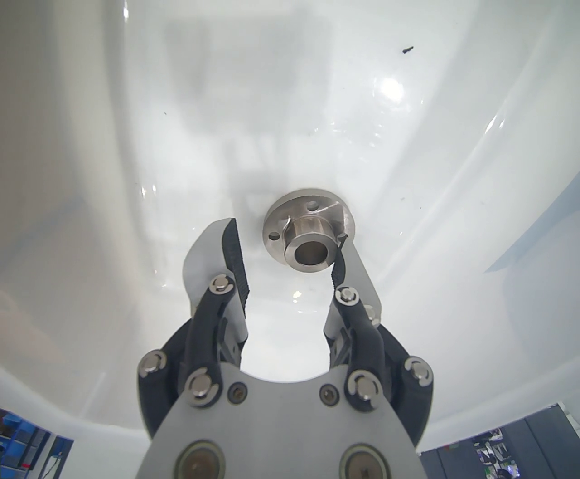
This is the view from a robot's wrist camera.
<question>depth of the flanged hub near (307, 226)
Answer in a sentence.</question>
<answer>The camera depth at the flanged hub near (307, 226) is 5 in.</answer>
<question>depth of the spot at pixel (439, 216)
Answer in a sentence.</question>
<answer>The camera depth at the spot at pixel (439, 216) is 5 in.</answer>
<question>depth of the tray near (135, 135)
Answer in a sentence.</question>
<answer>The camera depth at the tray near (135, 135) is 4 in.</answer>
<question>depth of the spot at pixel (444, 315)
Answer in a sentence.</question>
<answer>The camera depth at the spot at pixel (444, 315) is 8 in.</answer>
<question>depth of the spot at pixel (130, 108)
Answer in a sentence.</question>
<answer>The camera depth at the spot at pixel (130, 108) is 4 in.</answer>
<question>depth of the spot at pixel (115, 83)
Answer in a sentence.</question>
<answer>The camera depth at the spot at pixel (115, 83) is 4 in.</answer>
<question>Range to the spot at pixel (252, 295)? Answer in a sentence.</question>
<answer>In camera coordinates, the spot at pixel (252, 295) has a depth of 7 in.</answer>
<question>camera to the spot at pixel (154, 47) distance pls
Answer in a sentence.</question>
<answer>The camera depth at the spot at pixel (154, 47) is 3 in.</answer>
